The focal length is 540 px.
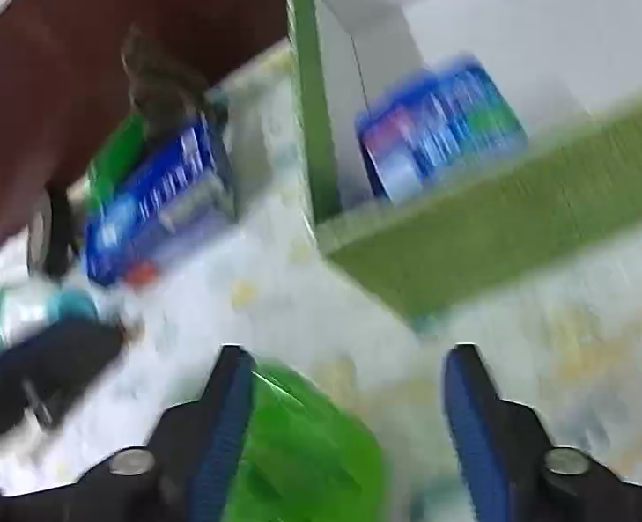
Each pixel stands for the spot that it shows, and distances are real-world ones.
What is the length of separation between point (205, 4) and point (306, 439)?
0.256 m

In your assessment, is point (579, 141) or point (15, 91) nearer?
point (579, 141)

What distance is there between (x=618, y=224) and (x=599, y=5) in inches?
5.08

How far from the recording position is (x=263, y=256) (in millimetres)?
269

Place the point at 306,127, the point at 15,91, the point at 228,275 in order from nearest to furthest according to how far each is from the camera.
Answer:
the point at 306,127, the point at 228,275, the point at 15,91

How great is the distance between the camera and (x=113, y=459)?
0.078 m

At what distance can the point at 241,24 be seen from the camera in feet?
1.018

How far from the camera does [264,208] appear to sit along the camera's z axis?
287 mm

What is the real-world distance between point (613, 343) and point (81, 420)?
0.284 meters

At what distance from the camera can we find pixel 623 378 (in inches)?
5.74

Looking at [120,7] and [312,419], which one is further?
[120,7]

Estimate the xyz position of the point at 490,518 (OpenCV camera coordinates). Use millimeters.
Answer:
(28, 44, 82)

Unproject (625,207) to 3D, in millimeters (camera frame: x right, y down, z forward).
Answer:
(96, -16, 152)

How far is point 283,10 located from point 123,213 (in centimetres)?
15.5

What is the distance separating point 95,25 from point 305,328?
0.234 m

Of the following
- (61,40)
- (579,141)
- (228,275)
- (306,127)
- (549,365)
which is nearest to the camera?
(579,141)

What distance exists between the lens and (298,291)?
0.802ft

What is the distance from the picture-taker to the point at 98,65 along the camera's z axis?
0.324m

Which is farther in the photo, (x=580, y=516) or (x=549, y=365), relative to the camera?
(x=549, y=365)

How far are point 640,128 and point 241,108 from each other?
269 mm

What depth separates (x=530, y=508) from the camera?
7.5cm

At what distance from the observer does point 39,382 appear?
147 mm

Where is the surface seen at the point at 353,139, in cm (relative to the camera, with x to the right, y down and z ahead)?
(1.4, -5.1, 22.5)
